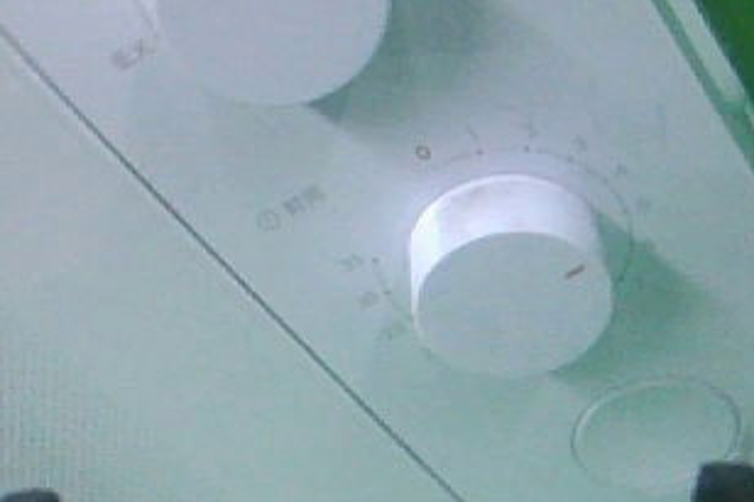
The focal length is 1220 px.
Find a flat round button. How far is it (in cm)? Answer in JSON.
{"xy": [659, 429], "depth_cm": 25.8}
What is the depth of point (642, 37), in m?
0.20
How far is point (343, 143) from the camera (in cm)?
21.6
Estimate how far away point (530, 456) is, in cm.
26.2
